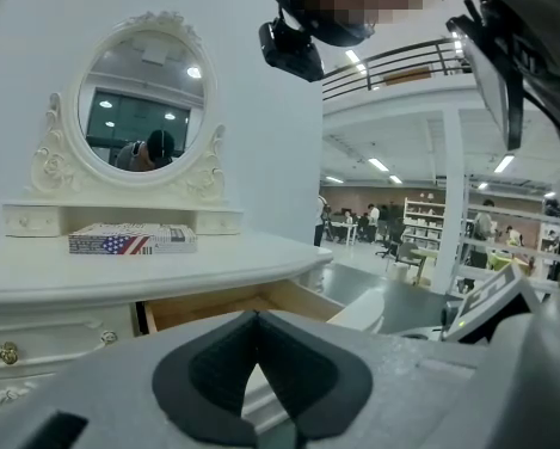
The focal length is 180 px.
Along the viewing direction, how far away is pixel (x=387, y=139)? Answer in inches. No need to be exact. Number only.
137
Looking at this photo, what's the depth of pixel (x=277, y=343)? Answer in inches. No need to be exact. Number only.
3
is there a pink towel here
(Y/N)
N.
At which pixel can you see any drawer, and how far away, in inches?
(x=219, y=306), 15 in
